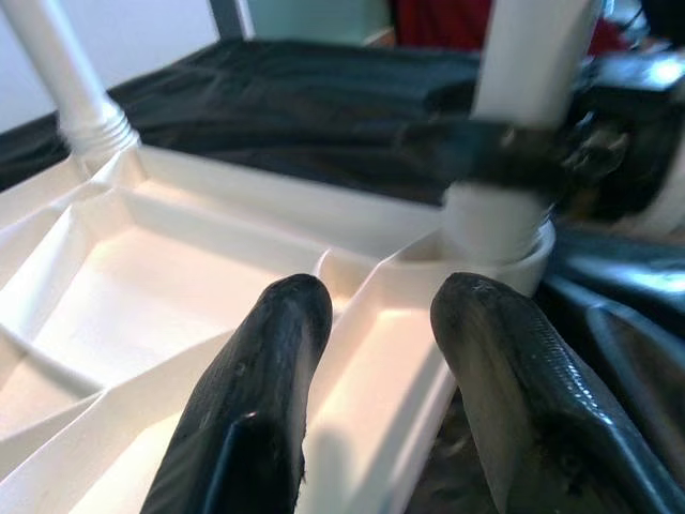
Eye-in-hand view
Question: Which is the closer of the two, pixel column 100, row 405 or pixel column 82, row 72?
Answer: The nearer one is pixel column 100, row 405.

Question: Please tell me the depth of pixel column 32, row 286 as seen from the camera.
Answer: 10.7 inches or so.

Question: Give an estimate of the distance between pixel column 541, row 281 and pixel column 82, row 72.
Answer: They're about 14.6 inches apart.

